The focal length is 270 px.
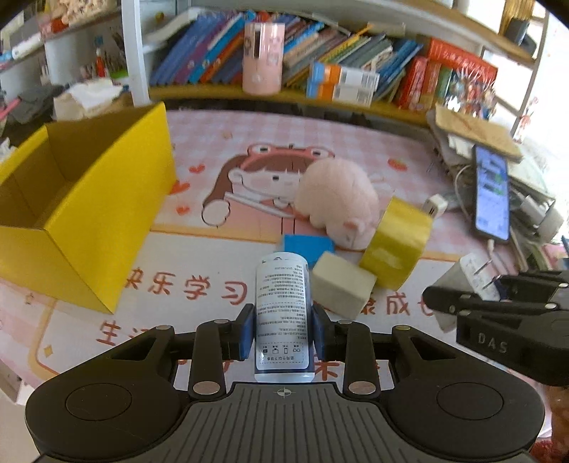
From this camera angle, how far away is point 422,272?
0.28 metres

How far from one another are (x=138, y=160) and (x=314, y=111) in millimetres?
501

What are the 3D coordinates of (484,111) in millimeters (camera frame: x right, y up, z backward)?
(518, 353, -482)

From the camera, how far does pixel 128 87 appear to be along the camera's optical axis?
0.51m

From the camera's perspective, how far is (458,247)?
317mm

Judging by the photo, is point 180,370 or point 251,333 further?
point 180,370

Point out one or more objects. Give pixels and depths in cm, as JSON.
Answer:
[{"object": "yellow box", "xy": [89, 214], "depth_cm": 16.5}, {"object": "white tube", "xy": [283, 313], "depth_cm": 13.3}]

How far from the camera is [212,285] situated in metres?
0.25

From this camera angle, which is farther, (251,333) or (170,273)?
(170,273)

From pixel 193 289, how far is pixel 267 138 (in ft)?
1.04

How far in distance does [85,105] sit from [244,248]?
1.372 feet

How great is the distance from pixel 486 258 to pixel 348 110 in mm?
425

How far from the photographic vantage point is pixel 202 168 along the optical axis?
0.37m

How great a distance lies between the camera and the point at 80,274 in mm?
162

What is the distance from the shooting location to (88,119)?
260mm

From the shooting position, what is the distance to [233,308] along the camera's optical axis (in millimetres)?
237

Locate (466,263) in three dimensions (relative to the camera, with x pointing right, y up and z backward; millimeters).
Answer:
(136, -13, -168)

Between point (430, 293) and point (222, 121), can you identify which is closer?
point (430, 293)
